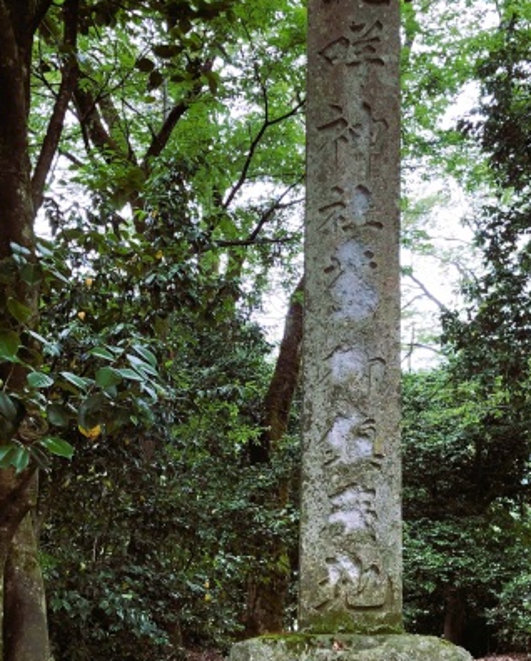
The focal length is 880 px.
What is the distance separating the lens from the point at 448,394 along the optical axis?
1251 cm

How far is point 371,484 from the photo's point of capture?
10.7ft

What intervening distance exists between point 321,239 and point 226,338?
222 inches

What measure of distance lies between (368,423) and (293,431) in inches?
267

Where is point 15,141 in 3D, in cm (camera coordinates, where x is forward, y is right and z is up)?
(328, -92, 70)

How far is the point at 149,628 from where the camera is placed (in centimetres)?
719

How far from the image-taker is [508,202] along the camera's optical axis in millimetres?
9509

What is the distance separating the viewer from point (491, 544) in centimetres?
1161

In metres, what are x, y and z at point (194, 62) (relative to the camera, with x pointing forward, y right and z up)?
(4.29, -0.34, 1.31)

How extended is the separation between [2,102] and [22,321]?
50.6 inches

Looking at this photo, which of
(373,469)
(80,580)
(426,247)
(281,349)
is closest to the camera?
(373,469)

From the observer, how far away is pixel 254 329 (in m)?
9.50

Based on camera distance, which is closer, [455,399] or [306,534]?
[306,534]

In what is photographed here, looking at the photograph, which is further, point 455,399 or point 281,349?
point 455,399

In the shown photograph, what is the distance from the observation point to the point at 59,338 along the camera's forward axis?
3.97m

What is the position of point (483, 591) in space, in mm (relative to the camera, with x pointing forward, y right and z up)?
(11456, 2852, -3409)

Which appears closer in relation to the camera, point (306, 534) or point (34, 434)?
point (34, 434)

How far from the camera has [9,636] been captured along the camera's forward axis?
308cm

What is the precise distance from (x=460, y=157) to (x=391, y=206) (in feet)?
27.2

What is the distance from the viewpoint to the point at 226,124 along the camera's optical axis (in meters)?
9.35

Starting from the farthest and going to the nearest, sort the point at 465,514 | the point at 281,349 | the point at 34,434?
the point at 465,514 → the point at 281,349 → the point at 34,434

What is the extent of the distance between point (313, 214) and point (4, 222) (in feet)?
3.85

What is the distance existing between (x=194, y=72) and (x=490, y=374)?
6.89m
